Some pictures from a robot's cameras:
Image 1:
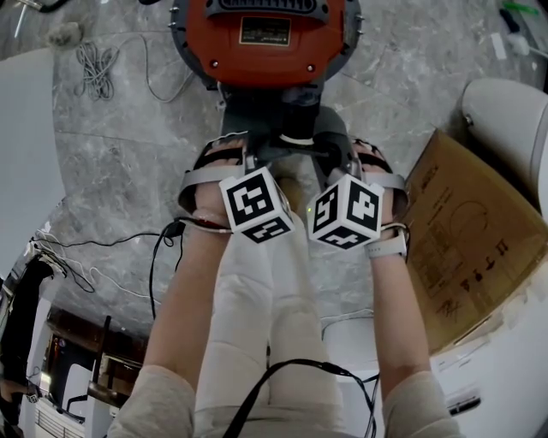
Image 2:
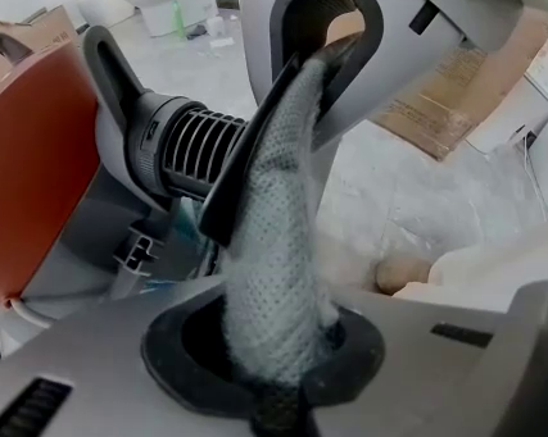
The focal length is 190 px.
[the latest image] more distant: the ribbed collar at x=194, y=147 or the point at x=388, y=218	The point at x=388, y=218.
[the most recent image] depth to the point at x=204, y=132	7.6 centimeters.
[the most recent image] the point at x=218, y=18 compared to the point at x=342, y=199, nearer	The point at x=342, y=199.
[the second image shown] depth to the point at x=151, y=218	12.8 centimeters.
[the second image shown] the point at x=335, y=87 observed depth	7.4 centimeters.
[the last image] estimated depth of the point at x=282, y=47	7.0 centimeters.
